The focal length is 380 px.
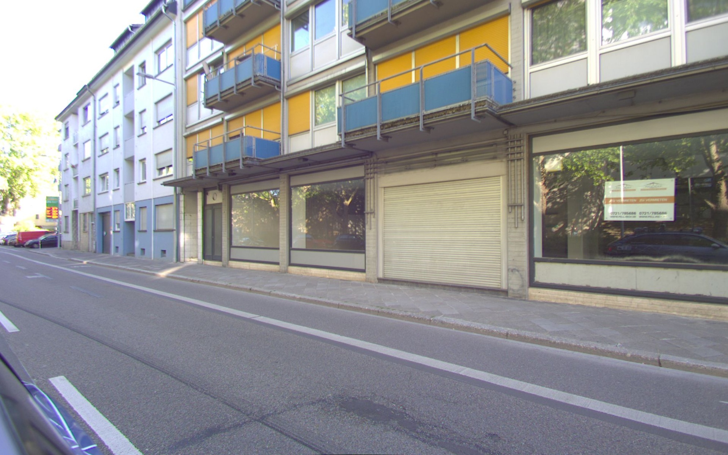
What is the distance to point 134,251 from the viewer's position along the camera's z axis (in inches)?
905

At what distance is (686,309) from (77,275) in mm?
18671

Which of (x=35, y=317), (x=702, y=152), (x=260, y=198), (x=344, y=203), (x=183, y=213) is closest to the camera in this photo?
(x=35, y=317)

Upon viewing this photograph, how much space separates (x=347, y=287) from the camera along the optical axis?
32.3ft

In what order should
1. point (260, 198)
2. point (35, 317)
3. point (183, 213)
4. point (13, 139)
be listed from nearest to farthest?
point (35, 317) < point (260, 198) < point (183, 213) < point (13, 139)

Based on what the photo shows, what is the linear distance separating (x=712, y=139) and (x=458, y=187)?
4520mm

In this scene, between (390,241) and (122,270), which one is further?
(122,270)

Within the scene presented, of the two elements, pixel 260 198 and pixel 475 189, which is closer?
pixel 475 189

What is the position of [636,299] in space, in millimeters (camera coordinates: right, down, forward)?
(4873, 1248, 6629)

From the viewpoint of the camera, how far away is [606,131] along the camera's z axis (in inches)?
273

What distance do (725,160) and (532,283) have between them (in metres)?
5.45

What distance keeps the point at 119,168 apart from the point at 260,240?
1491 centimetres

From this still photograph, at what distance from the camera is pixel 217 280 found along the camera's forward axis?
12.2m

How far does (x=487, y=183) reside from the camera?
27.7 ft

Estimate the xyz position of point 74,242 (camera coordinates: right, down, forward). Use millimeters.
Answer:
(-25580, 1393, 34046)

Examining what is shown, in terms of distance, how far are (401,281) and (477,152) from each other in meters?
3.68

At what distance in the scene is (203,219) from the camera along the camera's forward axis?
1716 centimetres

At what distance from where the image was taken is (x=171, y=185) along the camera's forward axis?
17.2m

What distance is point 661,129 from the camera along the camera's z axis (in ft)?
21.2

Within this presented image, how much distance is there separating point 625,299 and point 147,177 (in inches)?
896

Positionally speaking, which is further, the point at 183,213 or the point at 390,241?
the point at 183,213

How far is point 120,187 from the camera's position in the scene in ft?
81.5

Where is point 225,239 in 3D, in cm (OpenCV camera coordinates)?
(-552, 55, 1575)
